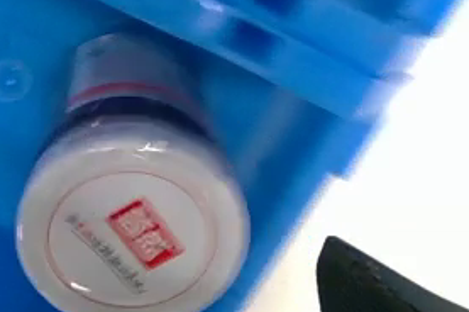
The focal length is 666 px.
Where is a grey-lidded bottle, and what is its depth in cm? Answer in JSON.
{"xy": [133, 227], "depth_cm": 17.1}
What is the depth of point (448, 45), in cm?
25.3
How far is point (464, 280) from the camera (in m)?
0.301
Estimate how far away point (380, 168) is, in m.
0.276
